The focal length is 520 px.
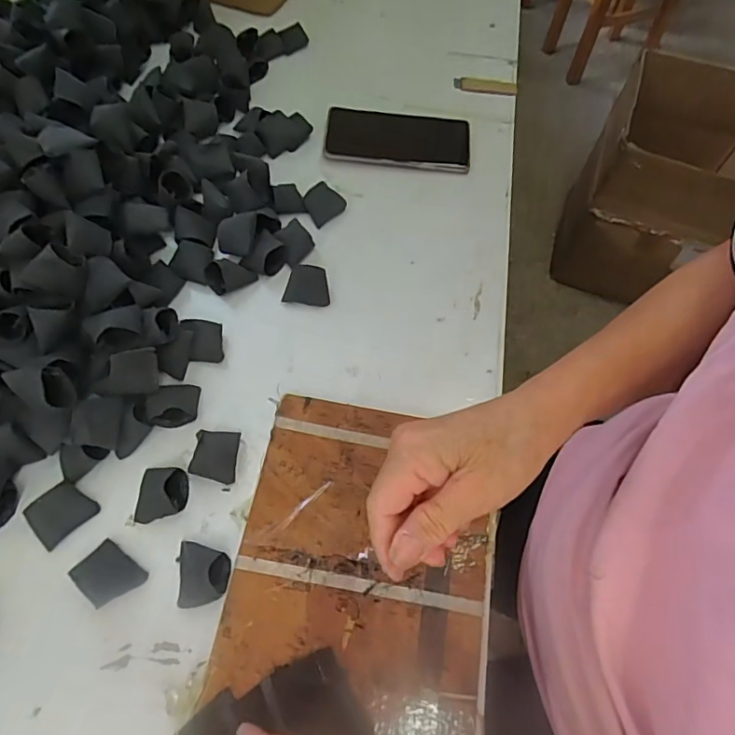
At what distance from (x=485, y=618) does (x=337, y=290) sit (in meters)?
0.31

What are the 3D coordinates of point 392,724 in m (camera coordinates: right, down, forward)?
(0.016, 0.228, 0.331)

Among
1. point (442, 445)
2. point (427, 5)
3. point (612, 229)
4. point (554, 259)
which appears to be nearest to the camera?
point (442, 445)

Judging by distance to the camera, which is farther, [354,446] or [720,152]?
[720,152]

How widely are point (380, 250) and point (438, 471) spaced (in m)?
0.32

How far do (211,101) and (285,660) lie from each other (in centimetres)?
55.2

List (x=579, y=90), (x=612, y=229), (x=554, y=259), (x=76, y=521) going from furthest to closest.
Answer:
(x=579, y=90)
(x=554, y=259)
(x=612, y=229)
(x=76, y=521)

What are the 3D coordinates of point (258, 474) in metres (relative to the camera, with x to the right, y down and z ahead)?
(-0.086, 0.084, 0.409)

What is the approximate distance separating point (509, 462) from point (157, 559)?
0.28m

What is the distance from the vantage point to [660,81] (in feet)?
3.86

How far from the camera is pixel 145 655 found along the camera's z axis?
1.163ft

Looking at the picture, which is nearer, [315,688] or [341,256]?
[315,688]

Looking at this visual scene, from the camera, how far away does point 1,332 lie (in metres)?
0.41

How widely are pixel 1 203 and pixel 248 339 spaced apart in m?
0.24

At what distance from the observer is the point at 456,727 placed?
1.090ft

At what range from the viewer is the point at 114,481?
404 millimetres

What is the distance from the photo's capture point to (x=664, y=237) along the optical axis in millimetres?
1192

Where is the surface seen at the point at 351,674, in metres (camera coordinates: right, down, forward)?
(-0.011, 0.203, 0.342)

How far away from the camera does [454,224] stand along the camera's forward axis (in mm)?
537

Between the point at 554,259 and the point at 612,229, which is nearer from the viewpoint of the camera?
the point at 612,229

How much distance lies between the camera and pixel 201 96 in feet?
1.84

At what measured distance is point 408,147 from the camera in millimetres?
593

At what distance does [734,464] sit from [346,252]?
374 millimetres
